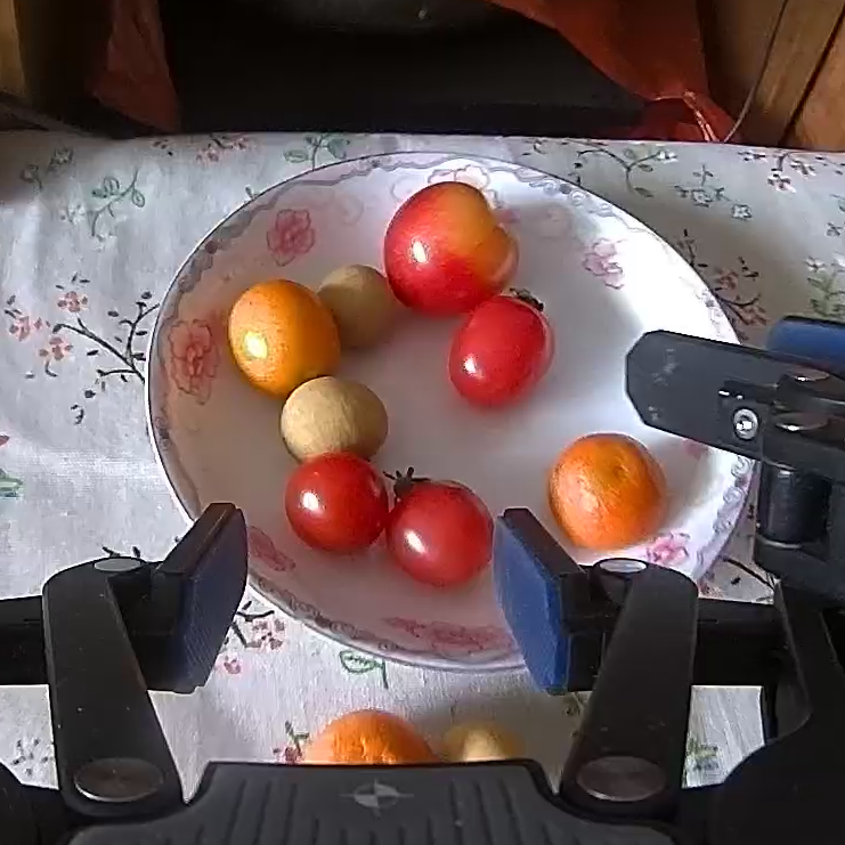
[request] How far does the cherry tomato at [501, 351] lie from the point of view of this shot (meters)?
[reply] about 0.26 meters
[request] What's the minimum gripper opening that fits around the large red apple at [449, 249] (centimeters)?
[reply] about 4 centimeters
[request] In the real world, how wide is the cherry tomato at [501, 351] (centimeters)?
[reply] about 4 centimeters
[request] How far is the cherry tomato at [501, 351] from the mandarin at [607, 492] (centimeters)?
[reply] about 6 centimeters
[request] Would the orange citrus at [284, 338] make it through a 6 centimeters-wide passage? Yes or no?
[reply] yes
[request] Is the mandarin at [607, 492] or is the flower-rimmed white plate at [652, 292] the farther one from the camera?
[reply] the flower-rimmed white plate
